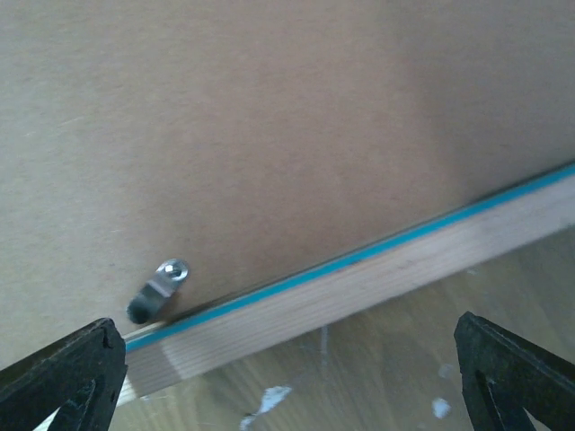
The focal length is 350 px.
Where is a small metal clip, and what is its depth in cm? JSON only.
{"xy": [168, 277], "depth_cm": 11.8}
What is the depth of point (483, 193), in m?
0.122
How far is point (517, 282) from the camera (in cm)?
12.6
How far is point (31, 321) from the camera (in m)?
0.116
